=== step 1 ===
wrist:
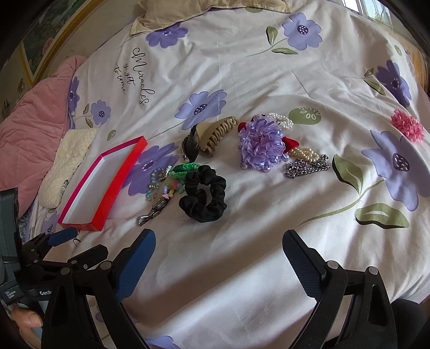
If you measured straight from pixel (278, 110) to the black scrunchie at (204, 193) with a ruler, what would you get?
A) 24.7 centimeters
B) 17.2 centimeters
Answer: A)
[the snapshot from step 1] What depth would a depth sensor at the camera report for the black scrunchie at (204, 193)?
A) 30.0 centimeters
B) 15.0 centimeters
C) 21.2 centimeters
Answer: C)
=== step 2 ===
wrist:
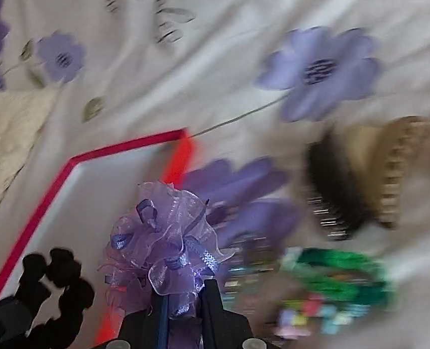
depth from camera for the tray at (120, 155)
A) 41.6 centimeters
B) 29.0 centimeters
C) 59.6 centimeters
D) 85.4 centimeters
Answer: A)
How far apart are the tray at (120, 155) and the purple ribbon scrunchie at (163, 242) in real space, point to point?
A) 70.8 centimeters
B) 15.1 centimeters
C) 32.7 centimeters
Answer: C)
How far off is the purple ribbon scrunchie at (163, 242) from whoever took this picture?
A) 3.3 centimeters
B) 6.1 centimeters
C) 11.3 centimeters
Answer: C)
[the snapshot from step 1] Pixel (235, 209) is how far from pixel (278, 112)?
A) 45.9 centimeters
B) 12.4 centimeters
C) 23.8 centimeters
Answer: C)
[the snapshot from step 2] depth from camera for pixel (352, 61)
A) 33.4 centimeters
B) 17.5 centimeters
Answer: A)
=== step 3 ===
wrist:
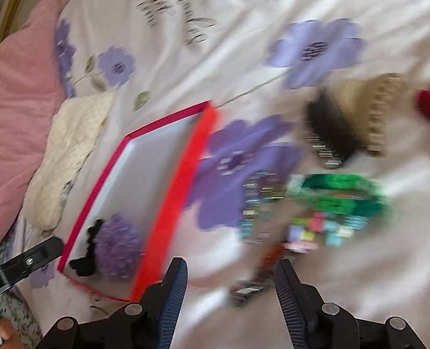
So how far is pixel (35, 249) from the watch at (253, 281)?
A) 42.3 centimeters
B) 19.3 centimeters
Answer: B)
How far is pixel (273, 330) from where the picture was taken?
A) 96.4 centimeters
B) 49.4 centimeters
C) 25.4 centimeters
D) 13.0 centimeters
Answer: D)
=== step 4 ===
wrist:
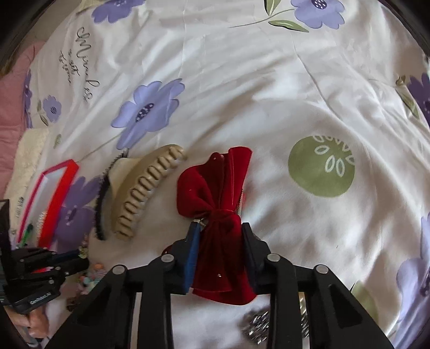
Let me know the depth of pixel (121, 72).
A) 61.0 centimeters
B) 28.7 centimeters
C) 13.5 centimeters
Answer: B)
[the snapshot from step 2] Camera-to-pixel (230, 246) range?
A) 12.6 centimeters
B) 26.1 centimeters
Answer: B)
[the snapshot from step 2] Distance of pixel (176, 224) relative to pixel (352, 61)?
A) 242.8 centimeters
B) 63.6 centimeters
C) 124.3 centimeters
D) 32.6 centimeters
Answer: D)
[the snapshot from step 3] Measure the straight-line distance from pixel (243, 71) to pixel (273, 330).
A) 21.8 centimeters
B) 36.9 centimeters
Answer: B)
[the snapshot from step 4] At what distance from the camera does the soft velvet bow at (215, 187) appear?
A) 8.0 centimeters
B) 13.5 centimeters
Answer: B)
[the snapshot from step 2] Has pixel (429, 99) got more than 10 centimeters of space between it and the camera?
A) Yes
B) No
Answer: A)
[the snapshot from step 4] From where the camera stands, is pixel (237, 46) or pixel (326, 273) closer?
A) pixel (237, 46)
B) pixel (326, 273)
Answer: B)
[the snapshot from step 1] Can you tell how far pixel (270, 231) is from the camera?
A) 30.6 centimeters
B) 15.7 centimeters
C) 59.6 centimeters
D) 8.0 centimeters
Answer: B)
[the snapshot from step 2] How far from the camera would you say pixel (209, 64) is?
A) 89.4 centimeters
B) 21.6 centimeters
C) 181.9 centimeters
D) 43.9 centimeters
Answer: D)
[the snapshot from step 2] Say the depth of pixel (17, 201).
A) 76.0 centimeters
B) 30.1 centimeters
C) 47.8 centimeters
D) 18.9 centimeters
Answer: C)
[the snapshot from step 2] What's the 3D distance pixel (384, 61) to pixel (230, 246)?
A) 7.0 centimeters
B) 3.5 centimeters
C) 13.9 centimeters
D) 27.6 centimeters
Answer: D)
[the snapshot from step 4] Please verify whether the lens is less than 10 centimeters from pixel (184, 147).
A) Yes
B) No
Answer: B)
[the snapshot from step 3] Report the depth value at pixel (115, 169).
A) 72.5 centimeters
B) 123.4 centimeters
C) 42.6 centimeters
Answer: C)
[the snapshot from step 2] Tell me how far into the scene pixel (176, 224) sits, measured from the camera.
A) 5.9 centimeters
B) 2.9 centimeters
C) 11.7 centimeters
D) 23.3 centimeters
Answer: C)
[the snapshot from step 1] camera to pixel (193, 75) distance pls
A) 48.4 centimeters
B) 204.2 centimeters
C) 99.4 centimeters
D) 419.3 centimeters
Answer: A)
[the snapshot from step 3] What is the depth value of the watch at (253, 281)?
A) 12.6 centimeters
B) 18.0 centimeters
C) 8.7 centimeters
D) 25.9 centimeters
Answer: B)
